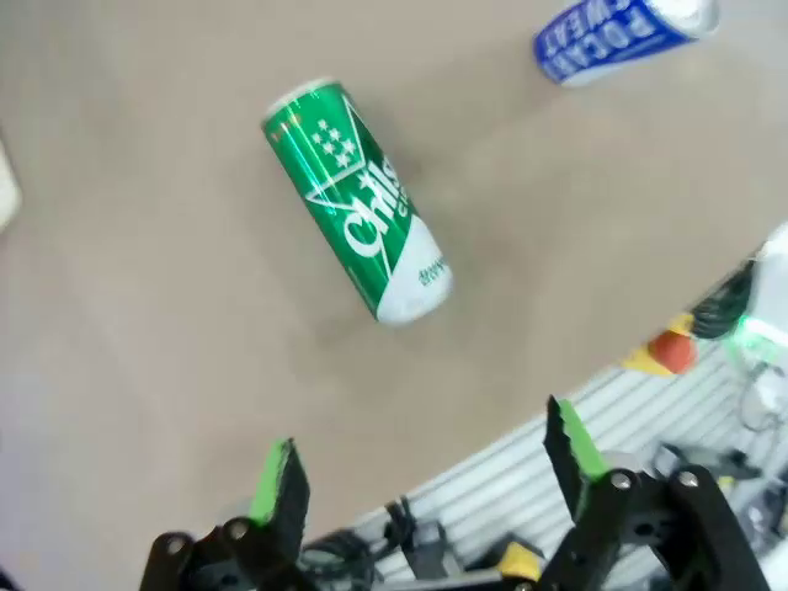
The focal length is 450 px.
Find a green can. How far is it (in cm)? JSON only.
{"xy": [357, 222], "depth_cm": 22.3}
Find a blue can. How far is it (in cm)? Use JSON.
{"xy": [622, 27], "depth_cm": 16.5}
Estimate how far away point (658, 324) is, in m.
0.307
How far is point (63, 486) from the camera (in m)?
0.294
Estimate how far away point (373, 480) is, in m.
0.309
